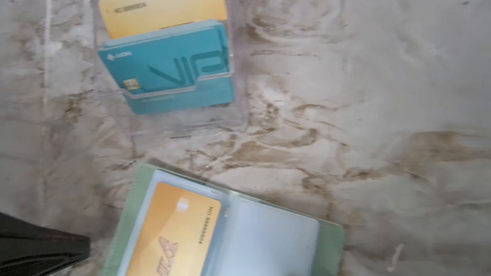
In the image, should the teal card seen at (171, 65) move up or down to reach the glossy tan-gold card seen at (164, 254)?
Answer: down
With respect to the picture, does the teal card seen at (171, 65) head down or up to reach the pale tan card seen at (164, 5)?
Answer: up
